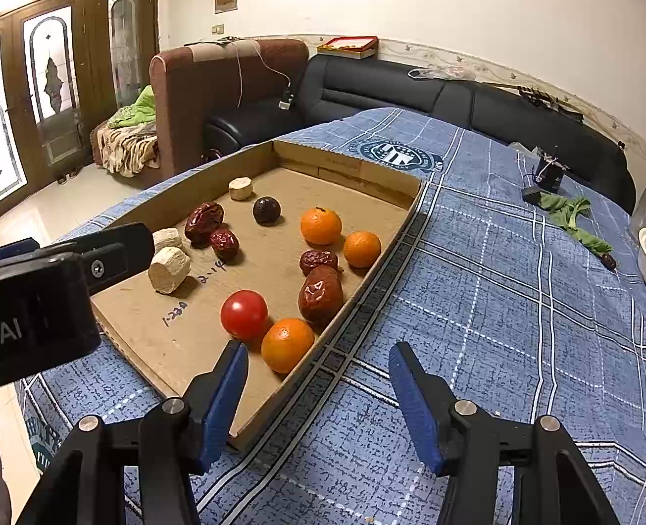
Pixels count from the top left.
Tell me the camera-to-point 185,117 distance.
127.8 centimeters, roughly.
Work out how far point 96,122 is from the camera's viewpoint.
Close to 222.4 centimeters.
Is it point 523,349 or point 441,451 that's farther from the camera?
I think point 523,349.
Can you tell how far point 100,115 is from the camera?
The depth is 222.6 centimeters.
